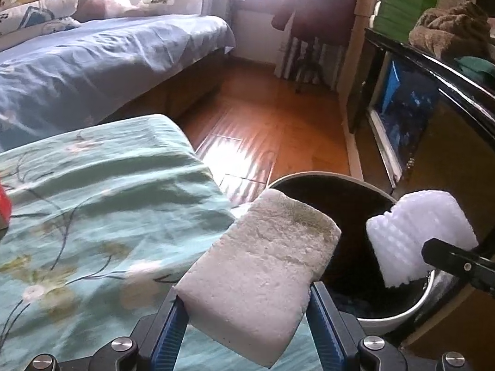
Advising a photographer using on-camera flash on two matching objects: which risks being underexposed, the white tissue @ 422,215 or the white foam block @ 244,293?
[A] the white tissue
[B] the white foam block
A
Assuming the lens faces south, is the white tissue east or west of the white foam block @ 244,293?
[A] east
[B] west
B
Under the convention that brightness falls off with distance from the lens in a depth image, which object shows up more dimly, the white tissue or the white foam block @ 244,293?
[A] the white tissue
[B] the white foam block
A
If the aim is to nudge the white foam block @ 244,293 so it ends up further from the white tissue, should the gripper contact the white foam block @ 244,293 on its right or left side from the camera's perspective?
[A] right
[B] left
A
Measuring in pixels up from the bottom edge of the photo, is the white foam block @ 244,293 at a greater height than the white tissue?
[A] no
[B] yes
A
